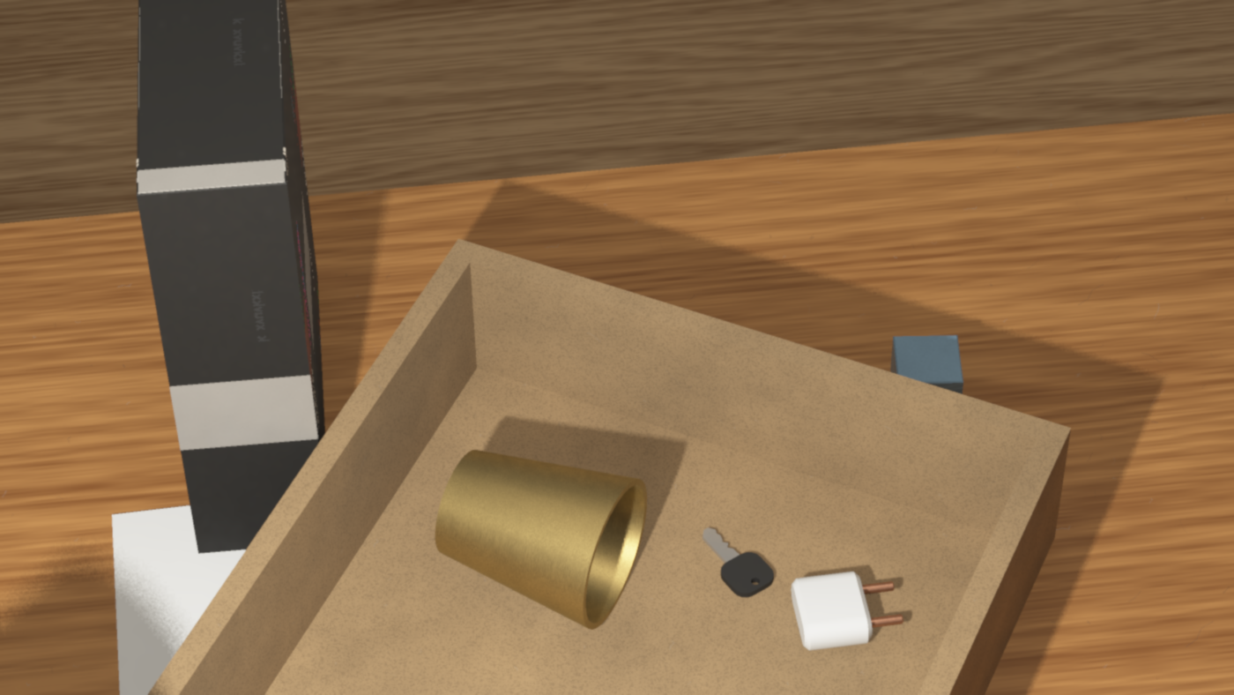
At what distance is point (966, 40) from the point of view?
115.07 inches

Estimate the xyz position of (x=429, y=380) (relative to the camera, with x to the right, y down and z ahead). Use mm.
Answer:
(-87, 15, 1401)

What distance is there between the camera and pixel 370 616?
1353 millimetres

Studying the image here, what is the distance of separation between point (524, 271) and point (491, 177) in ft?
4.60

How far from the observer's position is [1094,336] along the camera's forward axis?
147.2 centimetres

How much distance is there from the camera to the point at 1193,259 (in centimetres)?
150.7

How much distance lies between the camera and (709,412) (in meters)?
1.41

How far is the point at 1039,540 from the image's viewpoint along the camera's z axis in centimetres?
134.1

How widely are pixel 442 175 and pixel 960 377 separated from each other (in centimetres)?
142.6

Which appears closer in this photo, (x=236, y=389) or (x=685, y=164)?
(x=236, y=389)

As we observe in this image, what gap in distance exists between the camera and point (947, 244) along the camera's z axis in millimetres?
1517

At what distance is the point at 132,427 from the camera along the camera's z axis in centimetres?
143.7

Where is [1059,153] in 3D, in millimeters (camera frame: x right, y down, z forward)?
(228, -100, 1562)

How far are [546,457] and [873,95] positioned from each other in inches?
59.29

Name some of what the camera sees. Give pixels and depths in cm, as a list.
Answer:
- key [739, 567]: 136.6 cm
- box [229, 254]: 124.5 cm

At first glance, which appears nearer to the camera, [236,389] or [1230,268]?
[236,389]

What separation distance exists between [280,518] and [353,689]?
8.6cm

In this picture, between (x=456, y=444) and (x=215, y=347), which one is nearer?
(x=215, y=347)
